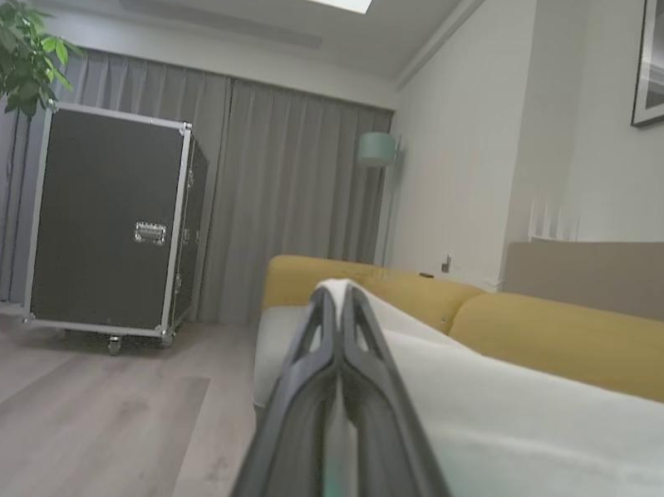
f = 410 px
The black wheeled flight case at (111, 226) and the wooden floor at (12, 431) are 1.12 metres apart.
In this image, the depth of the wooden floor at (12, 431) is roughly 1.26 metres.
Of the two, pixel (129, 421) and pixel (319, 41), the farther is pixel (319, 41).
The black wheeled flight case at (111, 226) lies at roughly 2.11 metres from the camera.
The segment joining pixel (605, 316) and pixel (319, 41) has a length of 2.95 metres.
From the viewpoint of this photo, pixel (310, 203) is 3.45 metres away.
